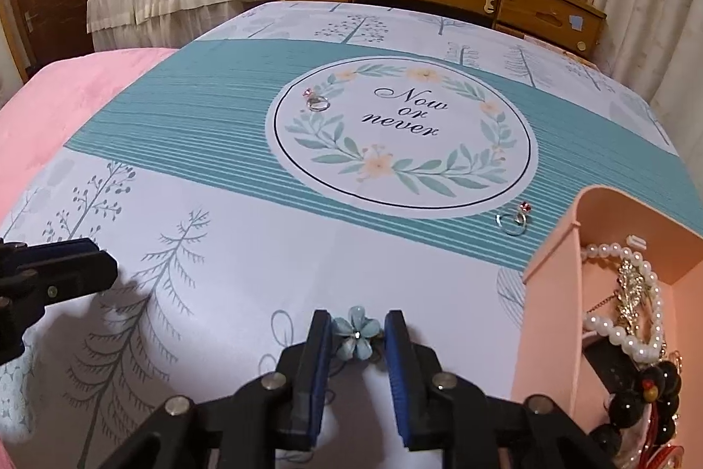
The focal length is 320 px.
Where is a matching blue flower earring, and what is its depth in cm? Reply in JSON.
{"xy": [357, 333], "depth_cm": 11.9}
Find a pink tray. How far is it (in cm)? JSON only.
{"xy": [563, 288], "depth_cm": 10.0}
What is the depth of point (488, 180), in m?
0.183
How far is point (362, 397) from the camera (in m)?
0.114
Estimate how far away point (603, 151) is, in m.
0.215
